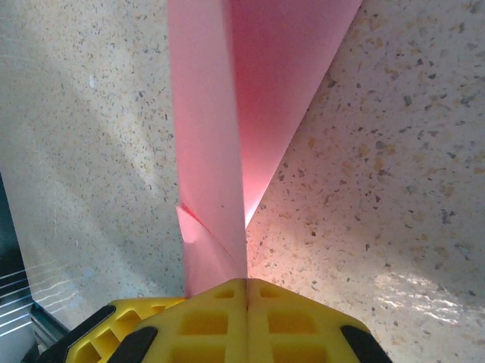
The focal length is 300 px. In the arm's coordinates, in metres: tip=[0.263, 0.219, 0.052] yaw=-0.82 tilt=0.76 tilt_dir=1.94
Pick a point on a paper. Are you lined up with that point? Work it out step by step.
Paper: at (228, 113)
Where the gripper would land if lowered vertically: (315, 251)
Gap right in the picture ~ -0.043 m
Gap up in the picture ~ 0.058 m
Picture right, in the arm's axes = (cos(yaw), sin(yaw)) = (cos(-0.82), sin(-0.82)) = (0.682, -0.731)
Picture up, in the arm's axes = (-sin(yaw), cos(yaw)) = (0.731, 0.682)
Move = gap right * picture right + gap up * picture up = -0.043 * (0.682, -0.731) + 0.058 * (0.731, 0.682) = (0.013, 0.071) m
New position = tip + move = (0.263, 0.219) + (0.013, 0.071) = (0.276, 0.290) m
Distance to move = sqrt(0.013**2 + 0.071**2) = 0.072 m
Lined up (within 0.02 m)? 0.072 >= 0.02, so no
